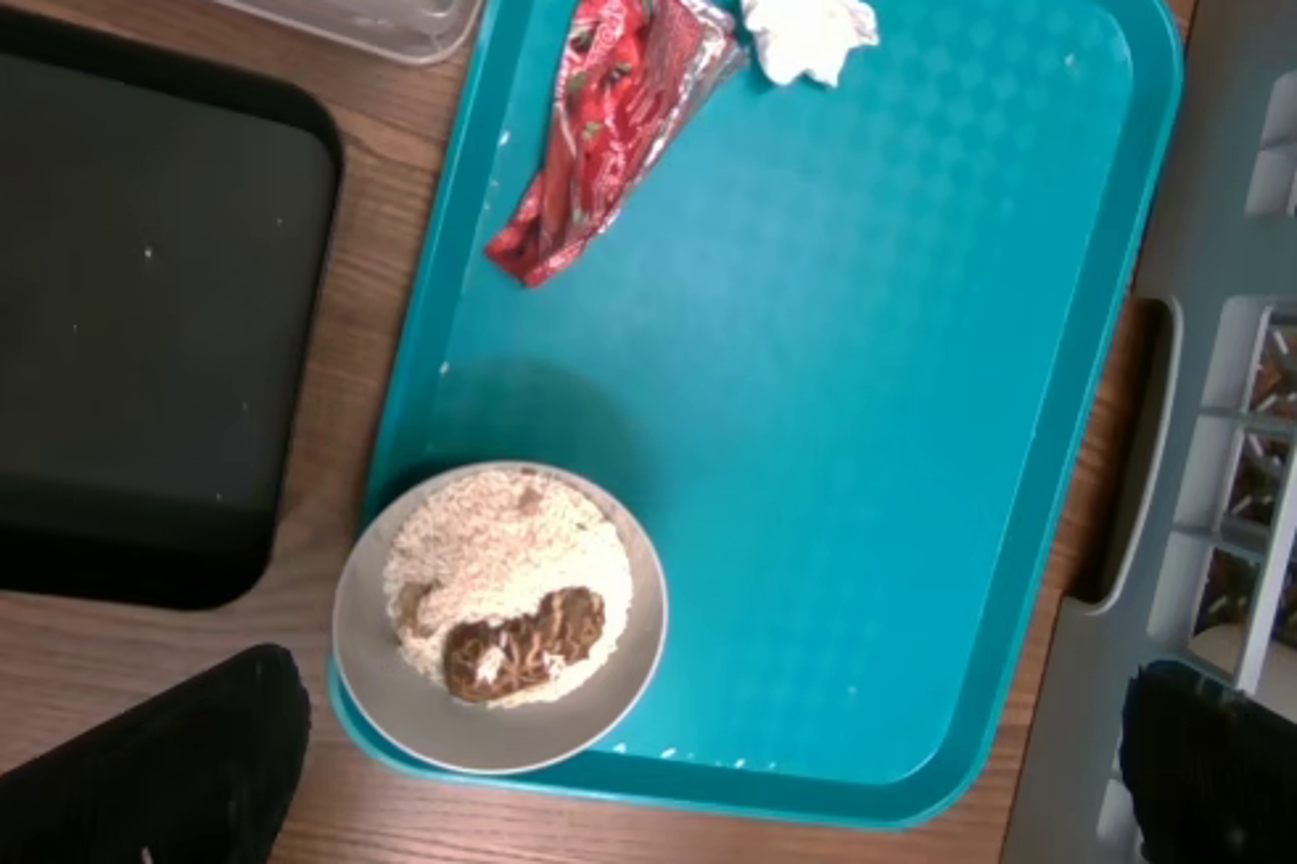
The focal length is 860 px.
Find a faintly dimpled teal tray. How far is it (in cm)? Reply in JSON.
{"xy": [875, 442], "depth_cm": 39.4}
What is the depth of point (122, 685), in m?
0.330
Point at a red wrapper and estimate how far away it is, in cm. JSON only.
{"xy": [606, 109], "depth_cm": 33.1}
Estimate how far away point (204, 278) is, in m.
0.320
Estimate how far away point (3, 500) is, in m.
0.313
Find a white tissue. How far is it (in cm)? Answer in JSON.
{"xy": [814, 11], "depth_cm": 33.7}
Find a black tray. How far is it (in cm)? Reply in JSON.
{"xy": [54, 310], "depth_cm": 30.9}
